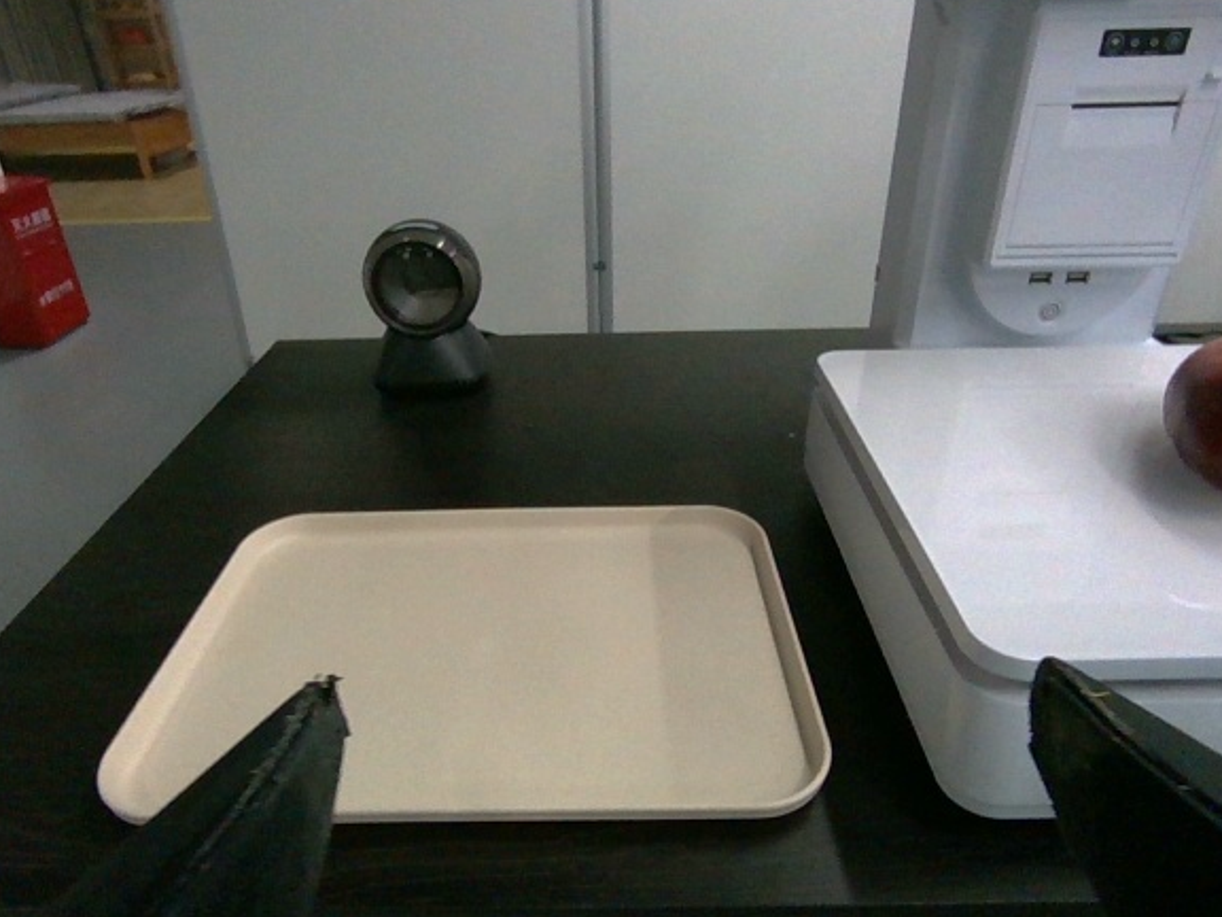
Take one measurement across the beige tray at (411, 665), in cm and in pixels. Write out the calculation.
Actual span ≈ 30.8 cm
Opposite edges: (163, 668), (803, 661)
Span in the image = √((803 - 163)² + (668 - 661)²) = 640 px
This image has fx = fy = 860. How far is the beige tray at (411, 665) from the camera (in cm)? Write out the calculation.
Depth = focal length · actual span / span in the image = 860 · 30.8 / 640 = 41.4 cm
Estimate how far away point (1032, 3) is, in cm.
47.6
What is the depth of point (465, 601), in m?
0.467
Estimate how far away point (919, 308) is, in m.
0.603
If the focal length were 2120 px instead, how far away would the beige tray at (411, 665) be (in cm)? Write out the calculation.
Depth = focal length · actual span / span in the image = 2120 · 30.8 / 640 = 102.0 cm
